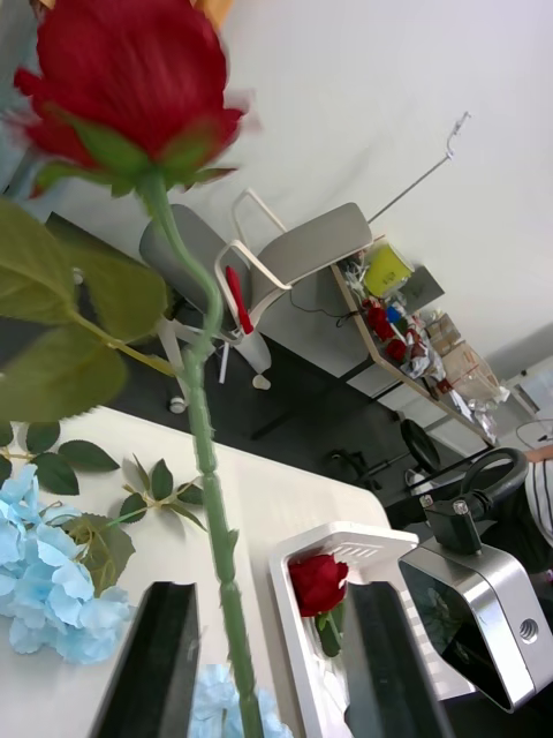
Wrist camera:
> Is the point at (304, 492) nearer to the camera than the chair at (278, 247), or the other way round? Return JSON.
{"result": "point at (304, 492)"}
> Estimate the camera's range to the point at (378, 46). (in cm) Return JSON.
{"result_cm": 168.6}
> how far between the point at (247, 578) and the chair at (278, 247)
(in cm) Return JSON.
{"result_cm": 140.9}
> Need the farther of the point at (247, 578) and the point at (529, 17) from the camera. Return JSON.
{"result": "point at (529, 17)"}
